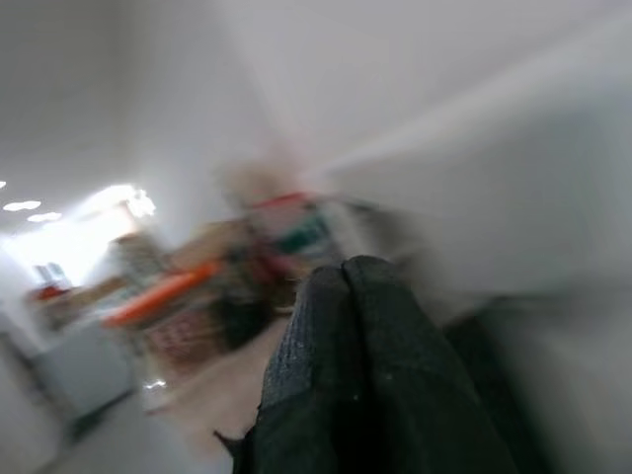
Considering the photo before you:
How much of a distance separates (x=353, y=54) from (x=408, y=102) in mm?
159

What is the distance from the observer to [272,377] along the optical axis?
6.6 cm

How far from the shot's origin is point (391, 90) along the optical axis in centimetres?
80.1

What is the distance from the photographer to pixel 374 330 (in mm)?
66

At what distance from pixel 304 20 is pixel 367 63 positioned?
188mm

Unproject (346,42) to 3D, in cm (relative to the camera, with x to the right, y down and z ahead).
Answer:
(5.8, -41.1, 82.7)

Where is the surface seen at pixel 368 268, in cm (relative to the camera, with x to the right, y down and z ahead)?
(1.1, 0.6, 8.4)

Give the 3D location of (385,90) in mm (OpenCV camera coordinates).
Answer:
(136, -304, 807)

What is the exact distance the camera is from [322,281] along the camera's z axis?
79 millimetres

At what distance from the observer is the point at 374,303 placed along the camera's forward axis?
0.230ft

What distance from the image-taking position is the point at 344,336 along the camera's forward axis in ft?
0.22

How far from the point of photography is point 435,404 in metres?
0.06

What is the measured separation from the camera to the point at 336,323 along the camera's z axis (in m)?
0.07

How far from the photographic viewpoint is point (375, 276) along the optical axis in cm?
7.9
